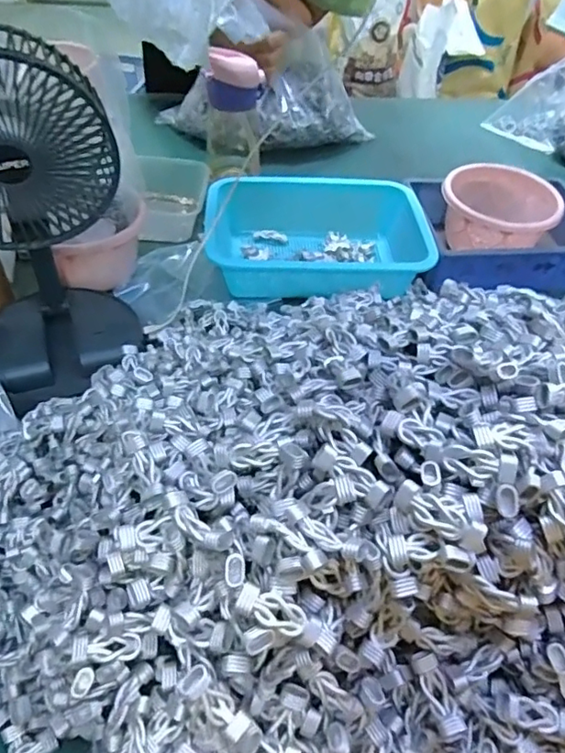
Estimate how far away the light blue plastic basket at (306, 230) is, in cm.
69.9
